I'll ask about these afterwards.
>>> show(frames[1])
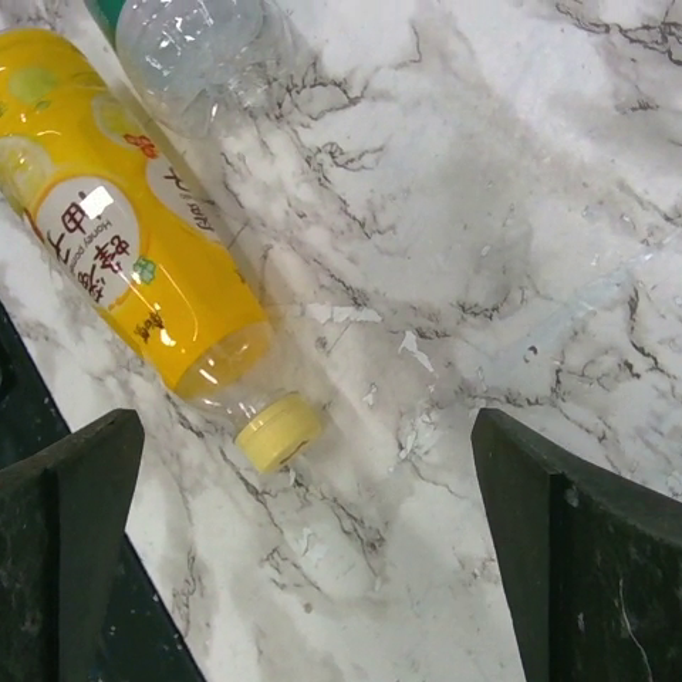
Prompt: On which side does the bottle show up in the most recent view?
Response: left

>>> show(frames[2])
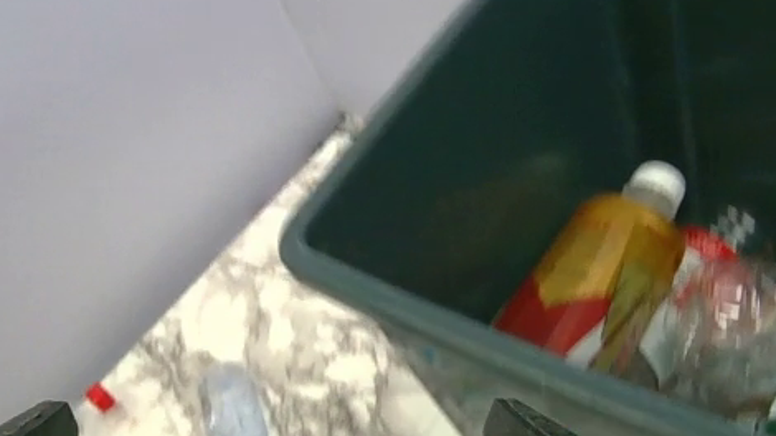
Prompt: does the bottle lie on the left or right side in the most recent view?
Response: right

